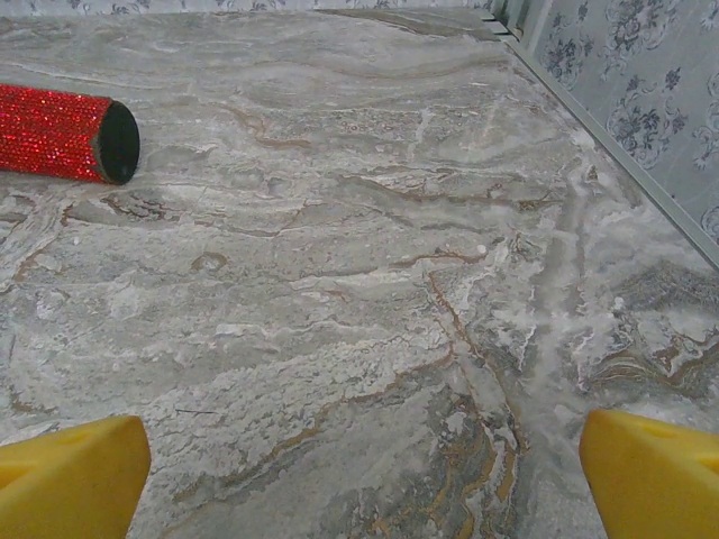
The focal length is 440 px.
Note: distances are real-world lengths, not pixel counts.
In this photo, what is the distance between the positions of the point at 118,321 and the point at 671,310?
0.758 feet

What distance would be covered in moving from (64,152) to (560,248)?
231 millimetres

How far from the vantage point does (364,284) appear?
188 millimetres

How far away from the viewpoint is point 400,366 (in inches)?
6.50

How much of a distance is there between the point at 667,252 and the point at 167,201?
0.245 meters

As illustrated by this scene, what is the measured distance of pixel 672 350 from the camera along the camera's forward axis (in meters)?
0.178

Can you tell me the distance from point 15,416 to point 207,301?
72 mm

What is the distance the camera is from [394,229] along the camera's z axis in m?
0.210

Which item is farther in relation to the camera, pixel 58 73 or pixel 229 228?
pixel 58 73

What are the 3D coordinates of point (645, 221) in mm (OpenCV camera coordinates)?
(148, -25, 226)

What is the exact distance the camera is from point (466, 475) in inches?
5.58

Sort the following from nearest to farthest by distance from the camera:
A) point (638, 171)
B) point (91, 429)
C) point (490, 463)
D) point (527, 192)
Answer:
point (91, 429), point (490, 463), point (527, 192), point (638, 171)

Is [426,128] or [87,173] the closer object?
[87,173]

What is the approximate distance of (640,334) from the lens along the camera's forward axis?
0.182 m

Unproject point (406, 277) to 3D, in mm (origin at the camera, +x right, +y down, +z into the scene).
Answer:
(20, 3, 192)

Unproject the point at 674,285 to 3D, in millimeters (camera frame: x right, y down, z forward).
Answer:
(144, 7, 200)

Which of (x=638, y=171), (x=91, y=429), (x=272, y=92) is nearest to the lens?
(x=91, y=429)

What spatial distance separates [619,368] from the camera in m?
0.171

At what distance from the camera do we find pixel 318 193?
0.222 meters

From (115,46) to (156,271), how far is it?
214mm

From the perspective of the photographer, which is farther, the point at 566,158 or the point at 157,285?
the point at 566,158

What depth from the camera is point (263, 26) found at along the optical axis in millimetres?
339

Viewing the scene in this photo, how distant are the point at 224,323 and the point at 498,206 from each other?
14.6 centimetres
